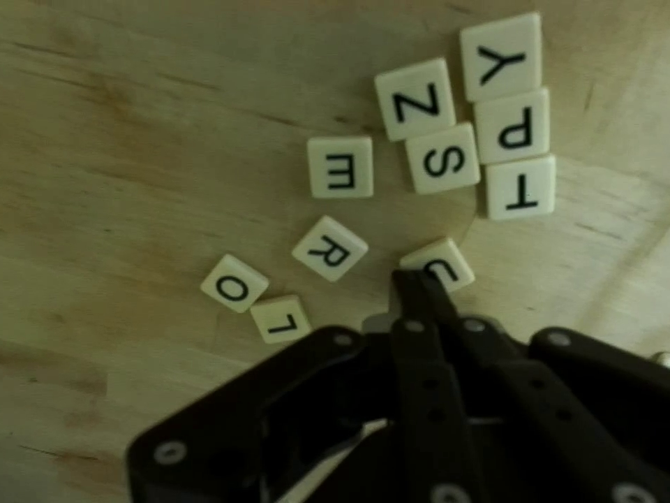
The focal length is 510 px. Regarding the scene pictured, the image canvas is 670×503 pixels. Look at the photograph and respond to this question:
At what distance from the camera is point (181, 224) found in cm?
17.2

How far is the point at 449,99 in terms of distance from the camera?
138 millimetres

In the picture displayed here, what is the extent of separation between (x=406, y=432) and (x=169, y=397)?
0.167m

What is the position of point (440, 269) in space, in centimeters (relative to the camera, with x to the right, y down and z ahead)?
(3.5, 0.6, 17.2)

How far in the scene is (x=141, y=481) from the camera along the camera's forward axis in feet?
0.255

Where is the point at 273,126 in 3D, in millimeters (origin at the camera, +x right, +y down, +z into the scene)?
(-18, -37, 150)

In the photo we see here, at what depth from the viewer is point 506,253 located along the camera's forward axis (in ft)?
0.553

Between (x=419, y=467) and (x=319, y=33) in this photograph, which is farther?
(x=319, y=33)

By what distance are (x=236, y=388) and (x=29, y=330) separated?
0.149 metres

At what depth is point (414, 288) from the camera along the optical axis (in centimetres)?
15.3

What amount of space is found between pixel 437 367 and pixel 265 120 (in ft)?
0.285

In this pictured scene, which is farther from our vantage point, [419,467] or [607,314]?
[607,314]

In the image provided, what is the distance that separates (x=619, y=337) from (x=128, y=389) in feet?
0.649

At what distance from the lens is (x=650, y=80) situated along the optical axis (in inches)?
5.33

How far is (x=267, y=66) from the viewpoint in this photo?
0.140 meters

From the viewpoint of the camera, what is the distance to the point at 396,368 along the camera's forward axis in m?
0.102

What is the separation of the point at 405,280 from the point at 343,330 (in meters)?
0.043

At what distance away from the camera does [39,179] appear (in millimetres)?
166

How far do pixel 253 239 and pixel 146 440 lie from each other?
93 millimetres

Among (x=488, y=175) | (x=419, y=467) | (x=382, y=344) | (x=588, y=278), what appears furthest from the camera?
(x=588, y=278)

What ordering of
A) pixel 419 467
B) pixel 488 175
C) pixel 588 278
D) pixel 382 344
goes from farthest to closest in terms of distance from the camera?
pixel 588 278, pixel 488 175, pixel 382 344, pixel 419 467

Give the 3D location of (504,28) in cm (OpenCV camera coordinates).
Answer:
(4.1, -5.4, 12.7)

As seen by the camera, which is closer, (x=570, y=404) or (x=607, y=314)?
(x=570, y=404)
